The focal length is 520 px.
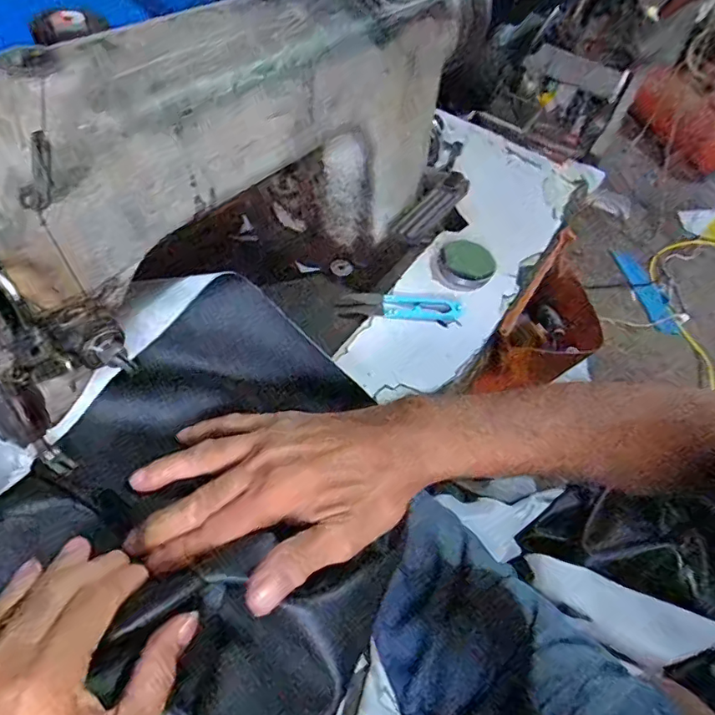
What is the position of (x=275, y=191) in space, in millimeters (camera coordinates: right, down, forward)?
(-78, -158, 492)

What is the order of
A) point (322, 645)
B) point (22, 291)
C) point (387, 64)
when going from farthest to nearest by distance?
point (387, 64) > point (322, 645) > point (22, 291)

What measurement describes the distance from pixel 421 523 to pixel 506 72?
1.52 m

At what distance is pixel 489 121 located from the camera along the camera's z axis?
207.6 cm

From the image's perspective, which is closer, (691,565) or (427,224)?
(427,224)

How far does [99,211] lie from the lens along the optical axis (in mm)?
214

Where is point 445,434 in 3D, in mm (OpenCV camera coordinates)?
(53, 46, 310)

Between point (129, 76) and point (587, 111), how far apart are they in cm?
228.8

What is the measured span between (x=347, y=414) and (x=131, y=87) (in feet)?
0.69

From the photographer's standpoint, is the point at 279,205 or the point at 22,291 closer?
the point at 22,291

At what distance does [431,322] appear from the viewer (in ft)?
1.48

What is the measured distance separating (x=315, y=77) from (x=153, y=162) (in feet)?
0.38

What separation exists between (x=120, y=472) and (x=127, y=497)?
0.02 meters

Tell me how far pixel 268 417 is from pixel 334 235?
198mm

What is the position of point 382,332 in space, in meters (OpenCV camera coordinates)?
(0.021, -0.021, 0.436)

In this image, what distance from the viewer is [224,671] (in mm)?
270

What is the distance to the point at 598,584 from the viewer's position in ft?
3.07

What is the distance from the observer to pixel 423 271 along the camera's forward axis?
1.594ft

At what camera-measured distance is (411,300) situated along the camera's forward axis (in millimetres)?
463

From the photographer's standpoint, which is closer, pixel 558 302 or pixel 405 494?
pixel 405 494

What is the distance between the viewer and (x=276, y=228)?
19.98 inches

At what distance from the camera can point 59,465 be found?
0.33 meters

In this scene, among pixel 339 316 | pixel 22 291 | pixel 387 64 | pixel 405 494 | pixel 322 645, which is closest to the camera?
pixel 22 291
